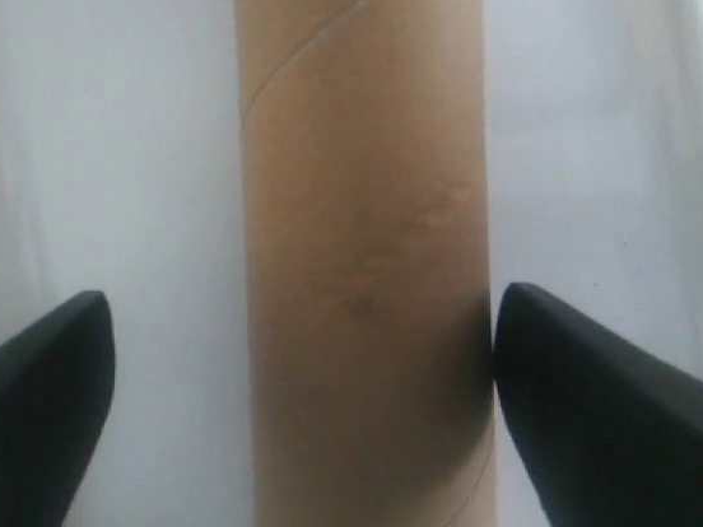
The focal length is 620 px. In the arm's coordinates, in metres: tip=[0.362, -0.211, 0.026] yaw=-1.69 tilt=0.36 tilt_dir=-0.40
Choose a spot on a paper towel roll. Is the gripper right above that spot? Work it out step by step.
Paper towel roll: pixel (361, 5)
Going straight down, the gripper lands at: (314, 360)
Gap right in the picture ≈ 0.007 m
Gap up in the picture ≈ 0.063 m
Picture right, in the arm's axes = (cos(yaw), sin(yaw)) = (cos(-1.69), sin(-1.69)) = (-0.119, -0.993)
Picture up, in the arm's axes = (-sin(yaw), cos(yaw)) = (0.993, -0.119)
Move = gap right × picture right + gap up × picture up = 0.007 × (-0.119, -0.993) + 0.063 × (0.993, -0.119) = (0.062, -0.014) m
Goal = tip + move = (0.362, -0.211) + (0.062, -0.014) = (0.424, -0.225) m
Distance to move = √(0.062² + (-0.014)²) = 0.064 m
Lined up (within 0.02 m)? 0.064 ≥ 0.02, so no
